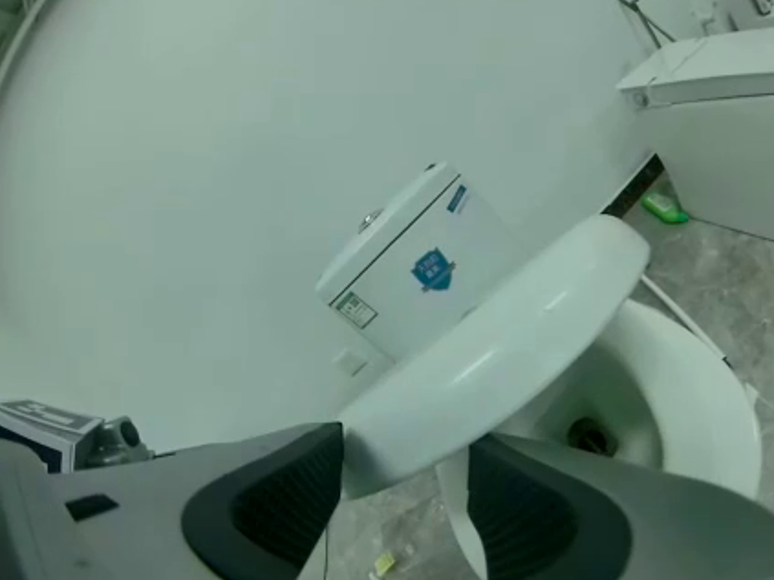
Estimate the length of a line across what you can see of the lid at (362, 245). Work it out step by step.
Physical size: about 31.3 cm
Edge pixels: (317, 290), (446, 163)
Size in the image = sqrt((446 - 317)^2 + (290 - 163)^2) = 181 px
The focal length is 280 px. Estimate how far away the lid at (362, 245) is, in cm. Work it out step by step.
Distance = focal length * physical size / size in the image = 280 * 31.3 / 181 = 48.4 cm
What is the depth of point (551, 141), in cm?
82.1
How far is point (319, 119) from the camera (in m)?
0.698
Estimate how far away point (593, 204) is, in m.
0.926
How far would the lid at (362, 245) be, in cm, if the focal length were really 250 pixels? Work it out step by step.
Distance = focal length * physical size / size in the image = 250 * 31.3 / 181 = 43.2 cm
